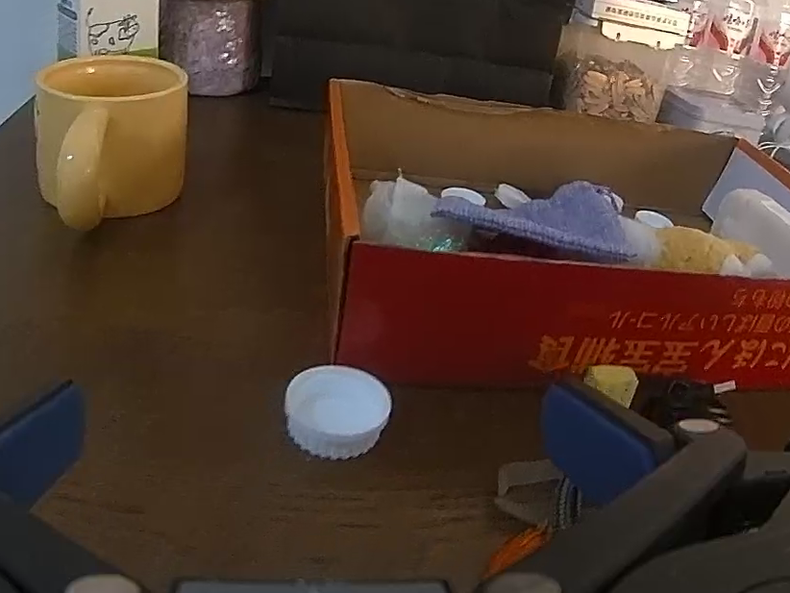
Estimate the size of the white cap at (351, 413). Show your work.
Real size ≈ 4.2 cm
Edges: (283, 413), (391, 413)
Size in the image = 391 − 283 = 108 px
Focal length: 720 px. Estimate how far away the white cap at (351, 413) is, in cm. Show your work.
Distance from the camera = focal length × real size / size in the image = 720 × 4.2 / 108 = 28.0 cm
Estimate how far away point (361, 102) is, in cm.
48.8
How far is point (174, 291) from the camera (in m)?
0.365
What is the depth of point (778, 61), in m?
0.683
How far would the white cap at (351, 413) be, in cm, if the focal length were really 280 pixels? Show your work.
Distance from the camera = focal length × real size / size in the image = 280 × 4.2 / 108 = 10.9 cm
